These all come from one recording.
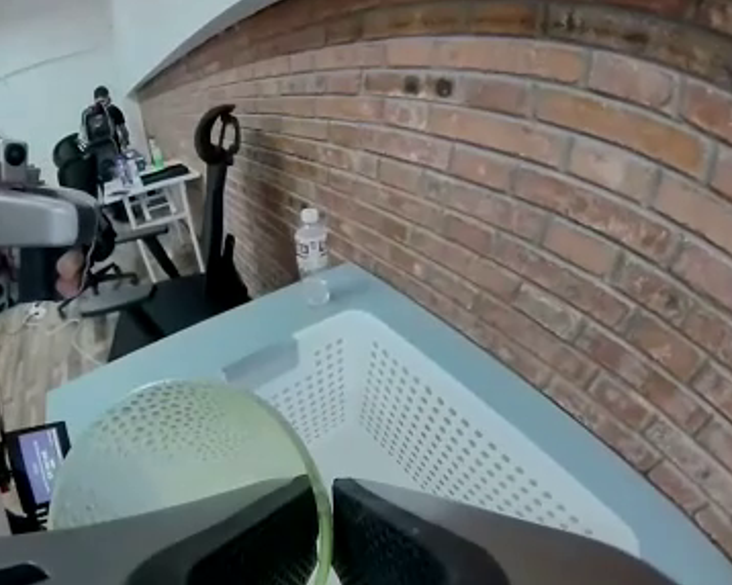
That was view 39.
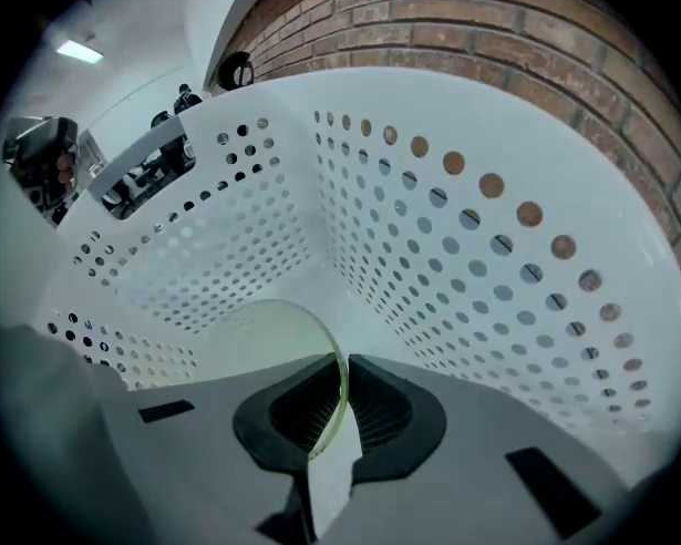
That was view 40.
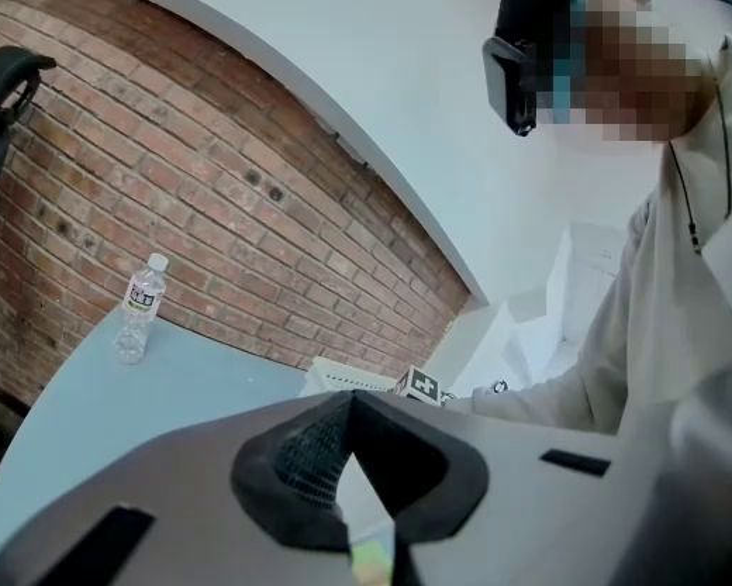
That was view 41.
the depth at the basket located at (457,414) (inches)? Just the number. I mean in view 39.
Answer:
10.9
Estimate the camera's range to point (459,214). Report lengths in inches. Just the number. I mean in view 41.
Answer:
27.4
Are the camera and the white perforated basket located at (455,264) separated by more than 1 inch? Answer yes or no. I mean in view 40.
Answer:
yes
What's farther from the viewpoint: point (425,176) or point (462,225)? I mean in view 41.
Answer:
point (462,225)
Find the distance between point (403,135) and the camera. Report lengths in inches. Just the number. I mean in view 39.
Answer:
23.4
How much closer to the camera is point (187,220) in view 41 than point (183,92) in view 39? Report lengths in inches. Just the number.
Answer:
44.7
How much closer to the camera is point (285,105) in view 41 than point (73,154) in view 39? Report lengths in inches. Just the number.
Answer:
34.9
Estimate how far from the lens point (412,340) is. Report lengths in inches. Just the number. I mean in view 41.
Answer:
40.3
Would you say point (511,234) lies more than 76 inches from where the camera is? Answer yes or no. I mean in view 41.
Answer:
no
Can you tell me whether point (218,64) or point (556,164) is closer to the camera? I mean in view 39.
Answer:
point (556,164)
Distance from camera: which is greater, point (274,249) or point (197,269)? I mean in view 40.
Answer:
point (274,249)
